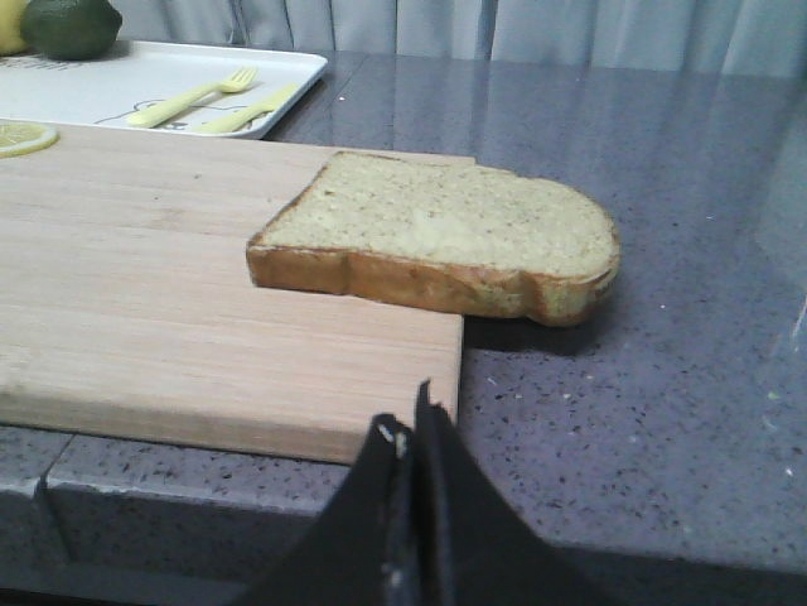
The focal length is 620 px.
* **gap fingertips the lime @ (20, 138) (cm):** 36
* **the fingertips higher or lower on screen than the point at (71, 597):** higher
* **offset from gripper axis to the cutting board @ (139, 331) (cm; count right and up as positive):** -10, -2
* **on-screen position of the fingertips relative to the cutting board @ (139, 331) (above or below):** below
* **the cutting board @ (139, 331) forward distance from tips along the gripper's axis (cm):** 10
